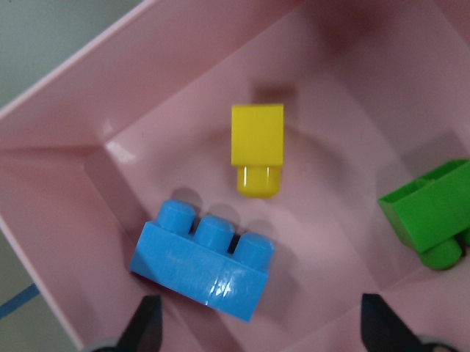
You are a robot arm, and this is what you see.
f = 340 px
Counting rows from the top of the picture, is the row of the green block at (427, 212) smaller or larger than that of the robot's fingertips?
Smaller.
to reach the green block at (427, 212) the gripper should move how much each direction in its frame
0.113 m right / 0.027 m up / 0.070 m forward.
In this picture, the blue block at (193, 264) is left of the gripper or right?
Left.
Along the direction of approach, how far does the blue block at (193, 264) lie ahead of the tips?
Roughly 0.081 m.
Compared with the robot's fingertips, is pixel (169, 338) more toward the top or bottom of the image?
Bottom.
